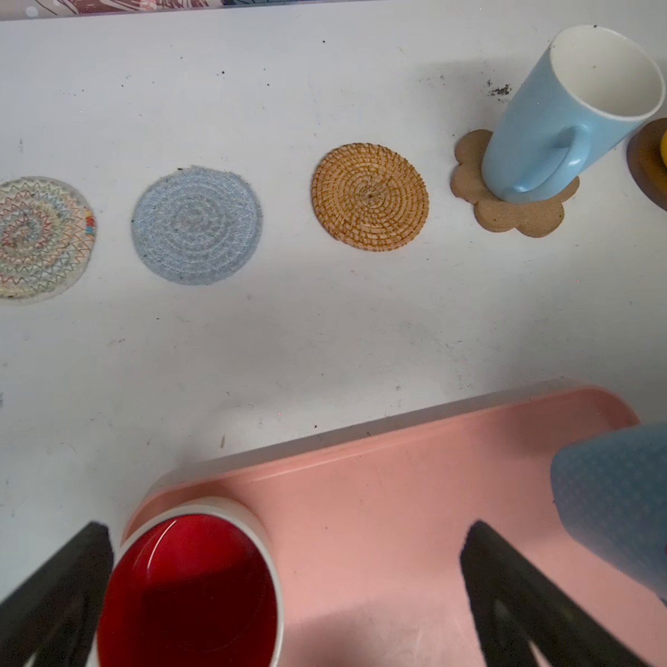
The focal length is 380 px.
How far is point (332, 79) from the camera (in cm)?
38.5
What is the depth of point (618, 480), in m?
0.168
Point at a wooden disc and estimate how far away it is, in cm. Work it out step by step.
Pixel: (369, 190)
Endpoints: (316, 170), (423, 224)
Span in the image = sqrt((423 - 316)**2 + (224 - 170)**2) = 120 px
Actual span ~ 10.7 cm
Distance from the camera = focal length * actual span / span in the image = 380 * 10.7 / 120 = 33.9 cm
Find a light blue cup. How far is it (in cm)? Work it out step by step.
Pixel: (561, 128)
Endpoints: (529, 74), (598, 158)
Span in the image = sqrt((598 - 529)**2 + (158 - 74)**2) = 109 px
Actual span ~ 7.5 cm
Distance from the camera = focal length * actual span / span in the image = 380 * 7.5 / 109 = 26.1 cm
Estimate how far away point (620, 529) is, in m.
0.165
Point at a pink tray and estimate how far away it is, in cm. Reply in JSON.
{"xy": [369, 498], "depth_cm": 26.1}
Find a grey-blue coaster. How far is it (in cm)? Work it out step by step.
Pixel: (198, 220)
Endpoints: (136, 252), (257, 201)
Span in the image = sqrt((257 - 136)**2 + (252 - 201)**2) = 131 px
Actual span ~ 10.8 cm
Distance from the camera = focal length * actual span / span in the image = 380 * 10.8 / 131 = 31.3 cm
